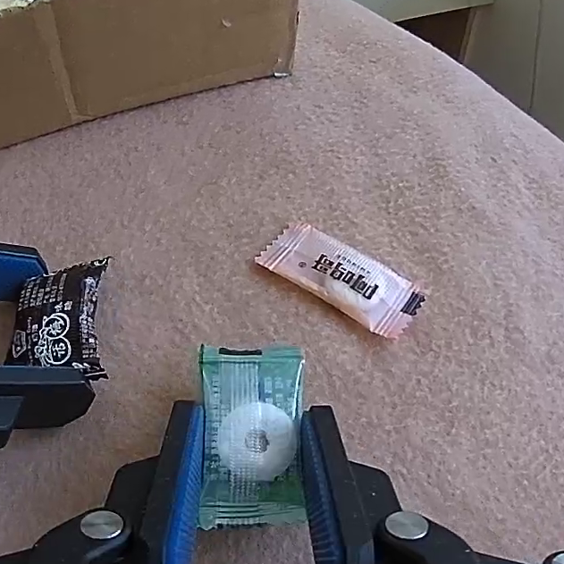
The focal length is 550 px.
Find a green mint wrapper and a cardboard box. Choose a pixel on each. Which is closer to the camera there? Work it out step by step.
Green mint wrapper: at (249, 388), depth ≈ 12.5 cm
Cardboard box: at (209, 17), depth ≈ 19.4 cm
Compare the depths: 12.5 < 19.4
Closer: green mint wrapper
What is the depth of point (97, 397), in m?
0.14
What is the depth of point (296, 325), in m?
0.15
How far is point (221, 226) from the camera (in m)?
0.18
